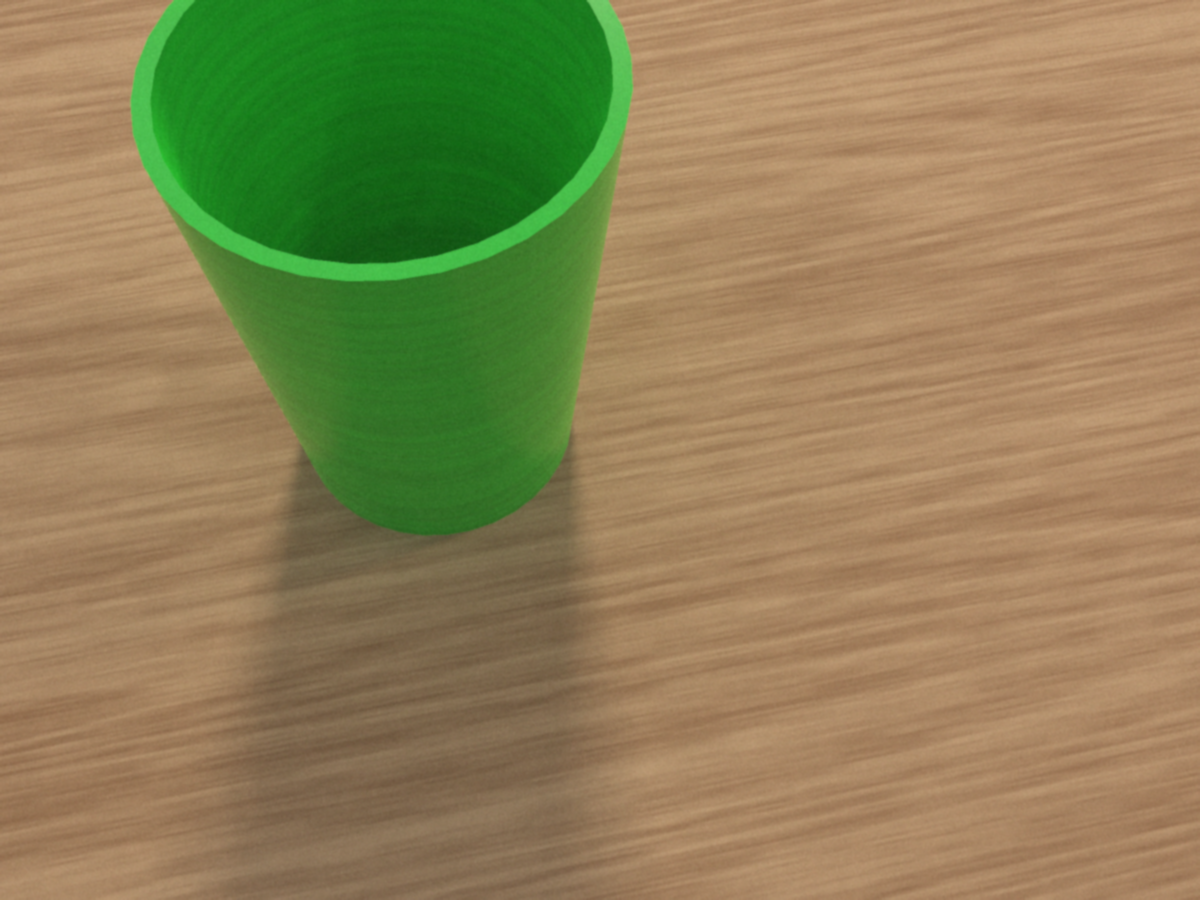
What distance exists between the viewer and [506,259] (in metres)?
0.246

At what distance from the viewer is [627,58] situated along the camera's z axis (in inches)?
10.32

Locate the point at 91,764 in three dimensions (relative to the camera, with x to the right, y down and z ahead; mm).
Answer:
(-92, 57, 307)

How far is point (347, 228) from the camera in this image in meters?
0.327

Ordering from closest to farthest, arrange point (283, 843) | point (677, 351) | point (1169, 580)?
point (283, 843) → point (1169, 580) → point (677, 351)

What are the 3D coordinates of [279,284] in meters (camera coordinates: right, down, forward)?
(-0.046, -0.024, 0.246)

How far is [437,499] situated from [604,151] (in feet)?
0.286

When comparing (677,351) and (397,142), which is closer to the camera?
(397,142)

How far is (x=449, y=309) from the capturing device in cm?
25.2

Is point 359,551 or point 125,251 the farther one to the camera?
point 125,251

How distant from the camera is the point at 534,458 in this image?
31.8cm

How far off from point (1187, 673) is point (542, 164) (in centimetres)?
15.1

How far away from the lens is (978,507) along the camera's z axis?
33.3 cm

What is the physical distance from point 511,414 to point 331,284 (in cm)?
5.8

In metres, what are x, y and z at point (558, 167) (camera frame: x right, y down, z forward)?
(-0.007, -0.050, 0.303)

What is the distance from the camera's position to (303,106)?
0.301 metres

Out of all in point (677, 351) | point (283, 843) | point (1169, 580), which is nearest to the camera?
point (283, 843)

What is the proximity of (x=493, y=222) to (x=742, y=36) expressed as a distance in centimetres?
10.2

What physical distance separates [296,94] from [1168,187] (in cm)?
19.3

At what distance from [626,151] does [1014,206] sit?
0.282 feet

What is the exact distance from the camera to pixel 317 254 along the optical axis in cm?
32.5

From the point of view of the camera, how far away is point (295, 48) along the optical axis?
0.957ft
